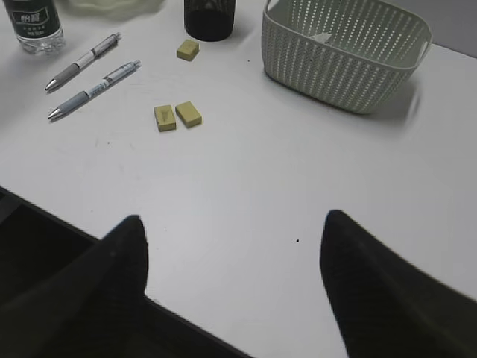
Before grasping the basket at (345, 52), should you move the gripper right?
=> Yep
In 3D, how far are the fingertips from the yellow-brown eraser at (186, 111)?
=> About 35.6cm
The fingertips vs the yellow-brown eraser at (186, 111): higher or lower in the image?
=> Lower
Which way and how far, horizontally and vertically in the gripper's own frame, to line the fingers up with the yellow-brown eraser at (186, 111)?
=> 5.6cm left and 5.5cm down
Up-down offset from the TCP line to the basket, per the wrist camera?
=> 1.5cm up
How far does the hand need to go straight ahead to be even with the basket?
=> About 34.0cm
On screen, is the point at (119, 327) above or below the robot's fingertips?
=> Below
